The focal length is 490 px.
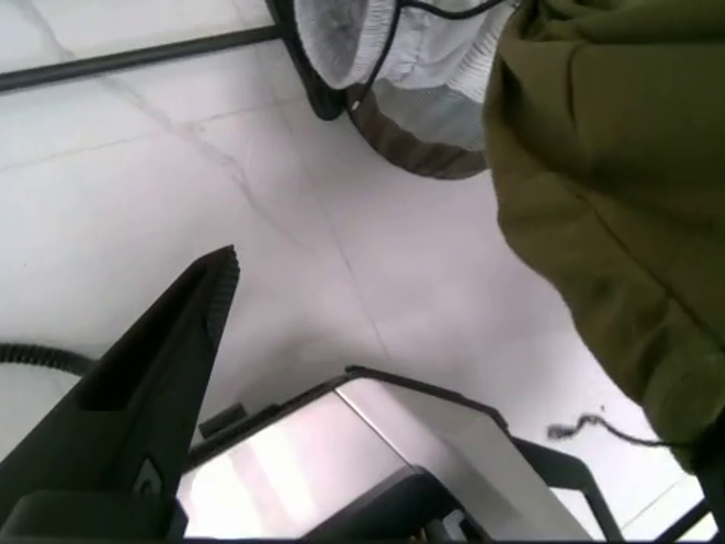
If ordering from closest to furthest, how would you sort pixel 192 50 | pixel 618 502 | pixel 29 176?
pixel 29 176
pixel 192 50
pixel 618 502

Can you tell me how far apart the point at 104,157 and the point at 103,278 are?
0.489 ft

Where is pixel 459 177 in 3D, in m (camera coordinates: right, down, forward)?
(0.152, -0.146, 0.746)

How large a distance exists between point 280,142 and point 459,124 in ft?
0.896

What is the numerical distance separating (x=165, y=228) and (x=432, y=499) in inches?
17.32

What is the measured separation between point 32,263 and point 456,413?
0.493 m

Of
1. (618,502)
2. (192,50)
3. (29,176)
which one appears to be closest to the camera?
(29,176)

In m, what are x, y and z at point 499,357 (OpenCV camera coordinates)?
(0.214, 0.132, 0.748)

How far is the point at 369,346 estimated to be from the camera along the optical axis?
2.222ft

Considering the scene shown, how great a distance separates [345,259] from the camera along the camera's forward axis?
2.248ft

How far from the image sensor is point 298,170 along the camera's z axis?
68.5 cm

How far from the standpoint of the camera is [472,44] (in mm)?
329

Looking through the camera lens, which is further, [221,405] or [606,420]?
[606,420]

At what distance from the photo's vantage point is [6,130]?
580 millimetres

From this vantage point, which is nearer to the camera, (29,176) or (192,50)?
(29,176)

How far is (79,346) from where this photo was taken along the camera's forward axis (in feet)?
1.854

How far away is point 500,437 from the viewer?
1.484ft

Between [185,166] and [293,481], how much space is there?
1.385ft

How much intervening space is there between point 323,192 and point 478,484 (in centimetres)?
43.0

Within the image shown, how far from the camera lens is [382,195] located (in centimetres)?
72.2

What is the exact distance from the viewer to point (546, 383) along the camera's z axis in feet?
2.518

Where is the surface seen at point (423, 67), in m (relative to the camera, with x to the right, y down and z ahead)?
(0.045, -0.146, 0.346)

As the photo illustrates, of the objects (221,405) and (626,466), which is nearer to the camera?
(221,405)
